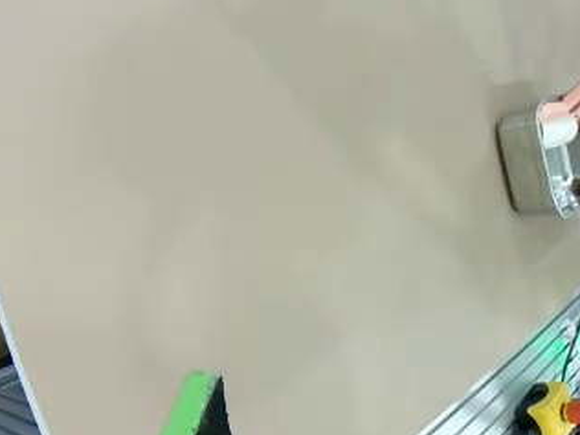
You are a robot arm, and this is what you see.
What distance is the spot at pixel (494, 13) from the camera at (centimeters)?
70.4 centimeters
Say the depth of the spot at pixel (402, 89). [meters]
0.571 meters
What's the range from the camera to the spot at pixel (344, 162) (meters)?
0.508 meters
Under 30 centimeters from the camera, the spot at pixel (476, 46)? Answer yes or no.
No
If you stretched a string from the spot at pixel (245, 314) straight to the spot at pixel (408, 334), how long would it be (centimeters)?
17.1 centimeters
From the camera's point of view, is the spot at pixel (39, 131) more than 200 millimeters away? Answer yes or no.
Yes
